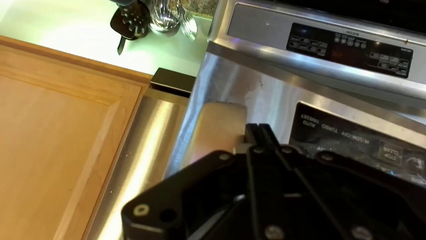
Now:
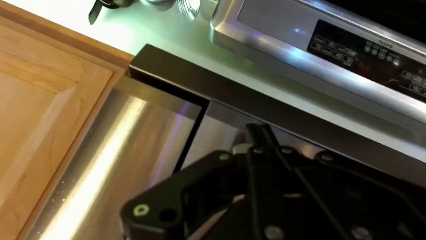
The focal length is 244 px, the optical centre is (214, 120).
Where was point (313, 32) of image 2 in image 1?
[290, 33]
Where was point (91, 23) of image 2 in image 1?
[119, 54]
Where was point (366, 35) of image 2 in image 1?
[334, 28]
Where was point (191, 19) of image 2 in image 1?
[193, 39]
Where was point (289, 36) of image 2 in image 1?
[269, 40]
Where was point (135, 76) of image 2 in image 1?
[155, 87]
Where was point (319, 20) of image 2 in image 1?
[293, 23]
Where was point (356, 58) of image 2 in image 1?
[328, 48]
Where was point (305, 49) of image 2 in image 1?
[285, 48]
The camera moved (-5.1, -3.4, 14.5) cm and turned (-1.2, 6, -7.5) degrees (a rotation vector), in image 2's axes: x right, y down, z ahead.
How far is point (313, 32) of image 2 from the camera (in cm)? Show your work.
Same point in image 1: (290, 33)
Lens distortion: small
With the camera's turn undone = (290, 33) rotated by (1.2, -6, 7.5) degrees = (274, 39)
Shift in x = 274 - 313 = -39 px
Pixels from centre = 274 - 214 = 60 px
Depth = (focal length * move right - pixels from centre * move ahead) / shift = (244 * (-5.1) - 60 * 14.5) / (-39) = (-1244.4 - 870) / (-39) = -2114.4 / (-39) = 54.2 cm
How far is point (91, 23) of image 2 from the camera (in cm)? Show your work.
Same point in image 1: (119, 54)
Lens distortion: small
With the camera's turn undone = (119, 54) rotated by (1.2, -6, 7.5) degrees = (98, 31)
Shift in y = 31 - 23 = 8 px, too small to triangulate
Depth by eye: about 59.0 cm
